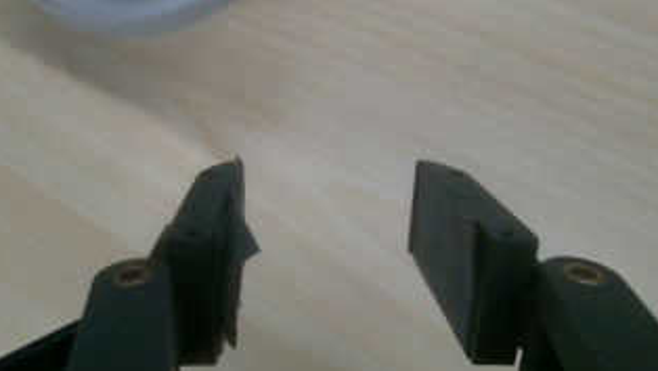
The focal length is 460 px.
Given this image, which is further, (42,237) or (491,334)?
(42,237)

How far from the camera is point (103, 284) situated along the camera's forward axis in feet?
0.21

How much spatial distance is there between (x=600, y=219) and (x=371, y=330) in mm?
103

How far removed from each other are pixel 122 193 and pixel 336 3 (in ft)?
0.46

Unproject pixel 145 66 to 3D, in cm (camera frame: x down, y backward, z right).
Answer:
(-6.1, -22.1, -9.3)

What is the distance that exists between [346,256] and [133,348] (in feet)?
0.48

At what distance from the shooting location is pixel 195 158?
20.9cm

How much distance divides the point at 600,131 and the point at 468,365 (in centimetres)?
11.3

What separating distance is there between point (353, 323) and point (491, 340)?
0.12 m

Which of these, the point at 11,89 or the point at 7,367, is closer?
the point at 7,367

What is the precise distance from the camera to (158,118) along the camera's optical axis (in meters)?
0.21

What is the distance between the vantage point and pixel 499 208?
0.08 meters

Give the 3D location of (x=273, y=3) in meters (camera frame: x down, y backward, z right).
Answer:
(-0.093, -0.227, -0.029)

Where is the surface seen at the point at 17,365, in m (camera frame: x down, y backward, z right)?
(0.025, -0.059, -0.042)

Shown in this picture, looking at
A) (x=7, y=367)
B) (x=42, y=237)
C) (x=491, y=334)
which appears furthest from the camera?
(x=42, y=237)

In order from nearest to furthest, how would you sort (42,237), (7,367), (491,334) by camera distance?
(7,367)
(491,334)
(42,237)

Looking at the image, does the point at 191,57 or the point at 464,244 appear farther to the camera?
the point at 191,57

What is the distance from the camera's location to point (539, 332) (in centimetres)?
7.3

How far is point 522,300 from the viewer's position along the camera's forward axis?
0.08 metres

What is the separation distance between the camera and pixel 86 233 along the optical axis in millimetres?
202

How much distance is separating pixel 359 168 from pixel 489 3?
10.3 centimetres

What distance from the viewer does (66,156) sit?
0.693ft

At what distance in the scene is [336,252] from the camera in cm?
19.6
